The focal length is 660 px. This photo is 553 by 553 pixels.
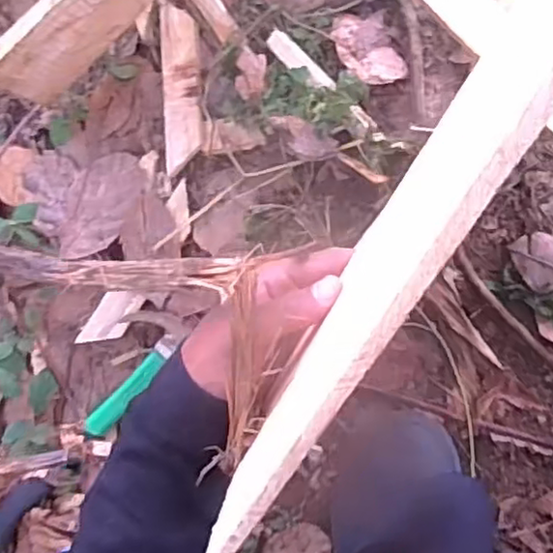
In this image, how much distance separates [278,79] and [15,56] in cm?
21.1

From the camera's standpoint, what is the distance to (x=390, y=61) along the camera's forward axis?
21.09 inches

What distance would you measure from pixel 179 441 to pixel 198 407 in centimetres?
2.0

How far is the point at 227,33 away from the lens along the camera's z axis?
57.7 centimetres

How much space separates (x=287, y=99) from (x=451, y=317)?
0.23m

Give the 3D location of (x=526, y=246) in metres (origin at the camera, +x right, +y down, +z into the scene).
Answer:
(0.212, -0.028, 0.545)

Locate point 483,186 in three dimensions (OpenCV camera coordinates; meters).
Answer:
(0.068, -0.030, 0.208)

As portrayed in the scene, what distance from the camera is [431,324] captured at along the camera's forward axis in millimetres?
566

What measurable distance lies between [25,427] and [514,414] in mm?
421

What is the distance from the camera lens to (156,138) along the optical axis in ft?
2.00

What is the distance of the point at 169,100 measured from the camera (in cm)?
58.2

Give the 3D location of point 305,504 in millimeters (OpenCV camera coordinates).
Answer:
(28, 189, 610)

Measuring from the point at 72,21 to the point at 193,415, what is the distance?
32.3 cm

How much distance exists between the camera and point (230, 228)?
0.59 meters

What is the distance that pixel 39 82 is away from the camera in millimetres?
537

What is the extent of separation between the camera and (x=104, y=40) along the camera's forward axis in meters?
0.57

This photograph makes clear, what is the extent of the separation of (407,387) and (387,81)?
263 millimetres

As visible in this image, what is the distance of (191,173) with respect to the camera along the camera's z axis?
23.71 inches
